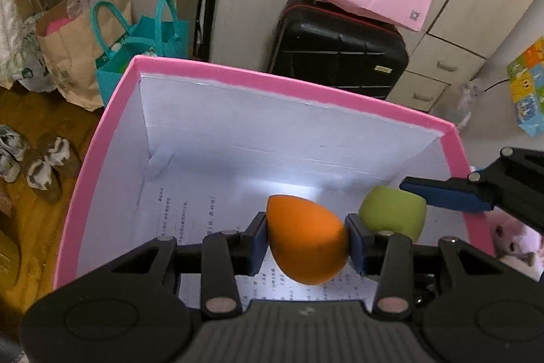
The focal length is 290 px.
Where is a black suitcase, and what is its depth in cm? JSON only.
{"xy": [337, 46], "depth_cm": 69.5}
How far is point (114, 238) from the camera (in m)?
0.13
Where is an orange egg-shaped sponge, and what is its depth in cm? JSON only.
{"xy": [306, 240], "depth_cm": 12.2}
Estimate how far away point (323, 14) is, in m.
0.69
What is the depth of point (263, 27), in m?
0.88
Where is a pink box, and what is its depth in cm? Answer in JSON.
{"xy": [285, 83], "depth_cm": 15.6}
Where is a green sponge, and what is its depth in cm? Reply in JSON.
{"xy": [392, 210], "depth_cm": 14.9}
